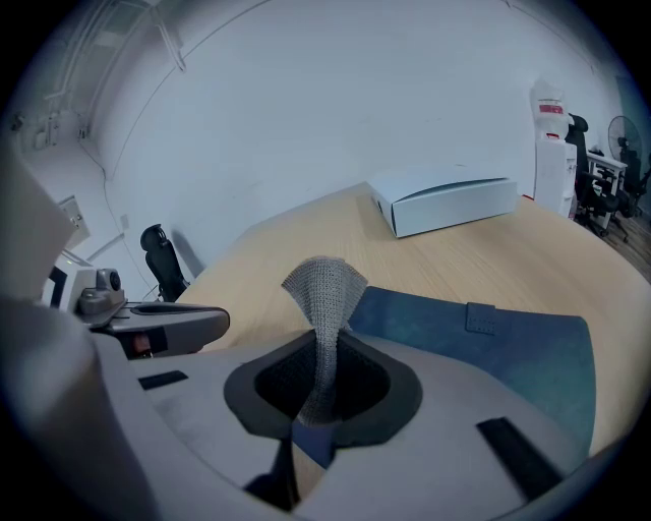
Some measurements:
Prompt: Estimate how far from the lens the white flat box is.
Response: About 18.3 centimeters

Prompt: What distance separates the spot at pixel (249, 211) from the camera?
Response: About 91.3 centimeters

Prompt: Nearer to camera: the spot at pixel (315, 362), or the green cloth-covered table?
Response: I don't see a green cloth-covered table.

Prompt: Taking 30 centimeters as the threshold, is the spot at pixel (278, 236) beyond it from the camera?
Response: Yes

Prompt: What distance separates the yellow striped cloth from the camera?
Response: I don't see the yellow striped cloth anywhere in the frame.

